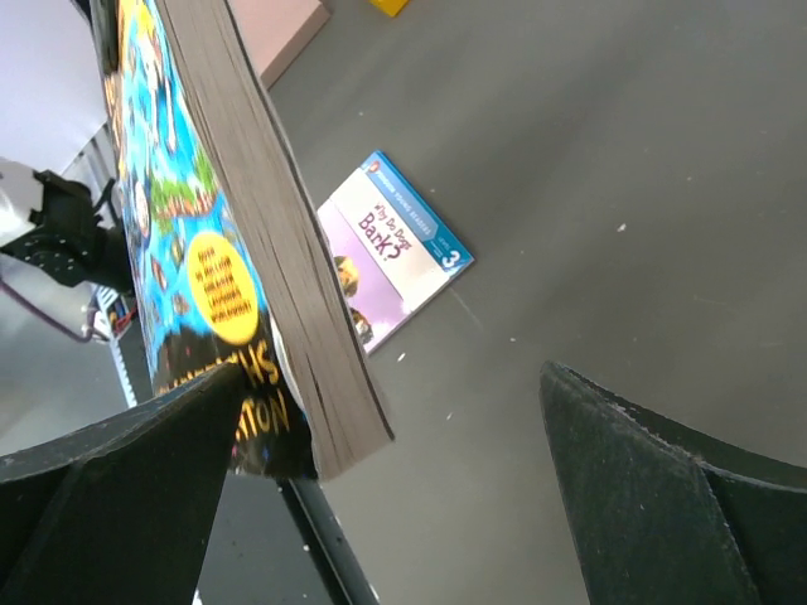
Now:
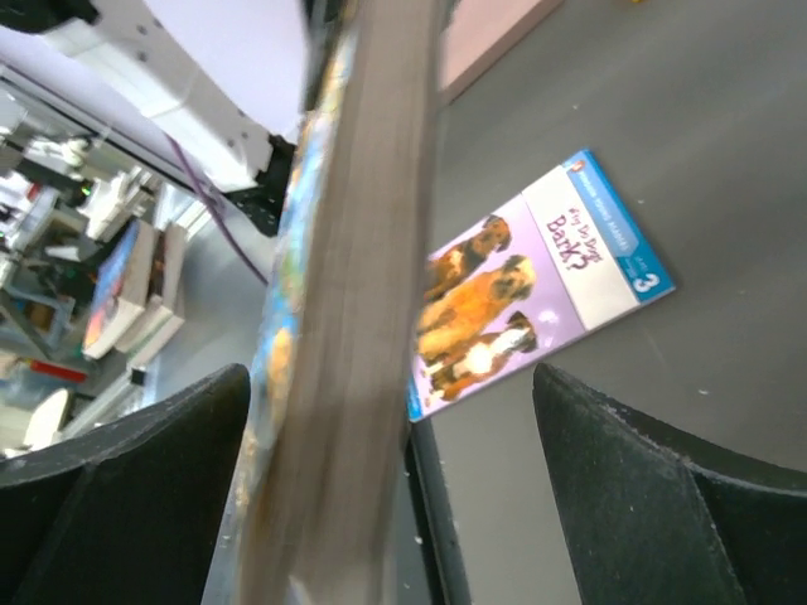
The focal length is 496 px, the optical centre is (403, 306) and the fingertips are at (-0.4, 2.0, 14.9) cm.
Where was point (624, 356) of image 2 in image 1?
[448, 325]
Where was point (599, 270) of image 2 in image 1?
[411, 255]
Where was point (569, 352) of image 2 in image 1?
[402, 333]
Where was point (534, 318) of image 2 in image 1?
[365, 310]
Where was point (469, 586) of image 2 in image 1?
[363, 572]
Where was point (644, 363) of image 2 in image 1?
[465, 328]
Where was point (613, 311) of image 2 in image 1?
[430, 290]
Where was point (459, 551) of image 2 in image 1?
[347, 544]
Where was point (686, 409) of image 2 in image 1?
[505, 358]
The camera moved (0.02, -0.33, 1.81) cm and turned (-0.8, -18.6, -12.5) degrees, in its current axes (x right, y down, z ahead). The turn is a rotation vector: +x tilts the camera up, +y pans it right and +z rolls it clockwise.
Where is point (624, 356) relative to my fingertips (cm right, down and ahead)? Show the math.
Match in image 1: (448, 325)
Lens distortion: small
With the camera's turn undone = (448, 325) rotated by (0.8, 18.6, 12.5) degrees = (615, 348)
Shift in x = 615 - 624 = -9 px, too small to triangulate
Depth ~ 33.2 cm
Right of the camera = (x - centre x) * depth / focal length = (624 - 403) * 33.2 / 496 = 14.8 cm
Down from the camera = (y - centre y) * depth / focal length = (356 - 306) * 33.2 / 496 = 3.3 cm
Offset = (right, down, depth) - fingertips = (14.8, 3.3, 33.2) - (-0.4, 2.0, 14.9) = (15.2, 1.3, 18.3) cm
Between the fingers? no
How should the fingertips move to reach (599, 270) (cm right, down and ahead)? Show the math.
Match in image 1: (411, 255)
Lens distortion: small
With the camera's turn undone = (411, 255) rotated by (0.8, 18.6, 12.5) degrees = (590, 266)
Shift in x = 590 - 599 = -9 px, too small to triangulate
Depth ~ 36.4 cm
Right of the camera = (x - centre x) * depth / focal length = (599 - 403) * 36.4 / 496 = 14.4 cm
Down from the camera = (y - centre y) * depth / focal length = (270 - 306) * 36.4 / 496 = -2.6 cm
Offset = (right, down, depth) - fingertips = (14.4, -2.6, 36.4) - (-0.4, 2.0, 14.9) = (14.8, -4.6, 21.5) cm
Between the fingers? no
